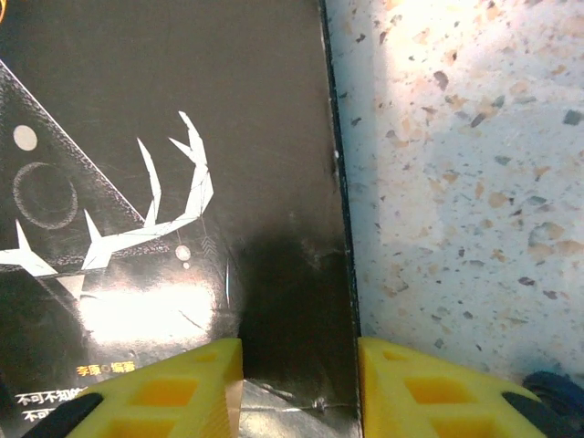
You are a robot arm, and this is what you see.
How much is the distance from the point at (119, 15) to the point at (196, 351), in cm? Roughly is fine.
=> 8cm
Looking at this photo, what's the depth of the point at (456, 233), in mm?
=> 79mm
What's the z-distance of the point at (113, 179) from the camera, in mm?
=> 93mm
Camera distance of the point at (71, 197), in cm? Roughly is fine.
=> 10cm
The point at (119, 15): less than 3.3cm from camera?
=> No
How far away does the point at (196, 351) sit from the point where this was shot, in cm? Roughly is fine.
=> 8cm
